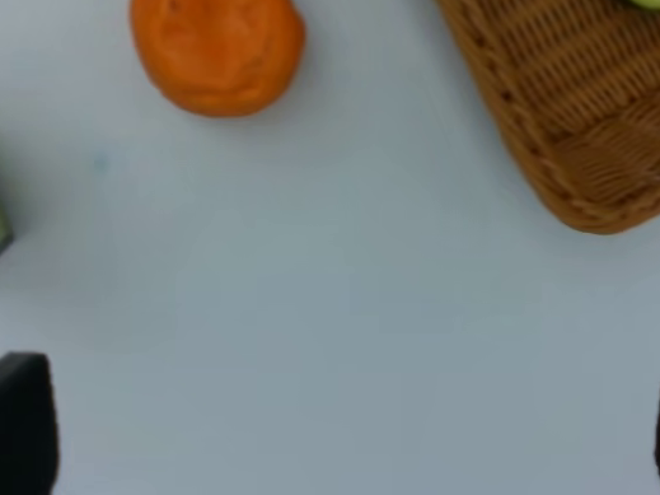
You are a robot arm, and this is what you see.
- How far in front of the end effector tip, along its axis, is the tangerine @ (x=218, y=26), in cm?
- Along the gripper's pointing direction, the tangerine @ (x=218, y=26) lies ahead of the fingertips by 20.4 centimetres.
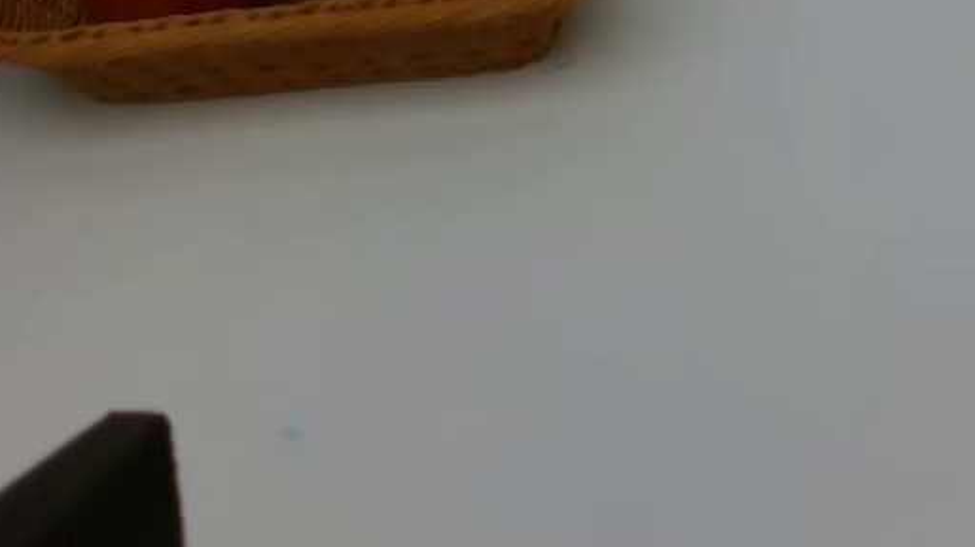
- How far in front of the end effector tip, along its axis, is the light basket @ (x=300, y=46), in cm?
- Along the gripper's pointing direction, the light basket @ (x=300, y=46) lies ahead of the fingertips by 39.0 centimetres.
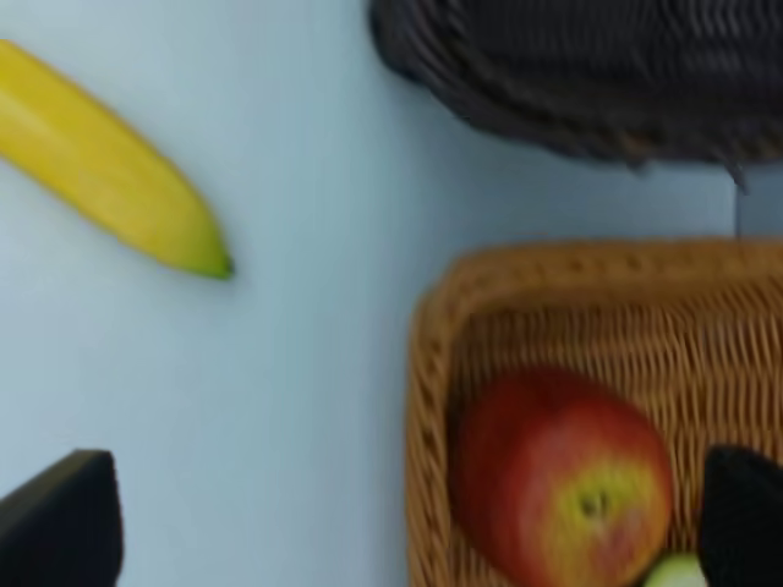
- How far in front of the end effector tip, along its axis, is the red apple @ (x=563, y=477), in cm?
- Along the gripper's pointing direction, the red apple @ (x=563, y=477) lies ahead of the fingertips by 11.1 centimetres.
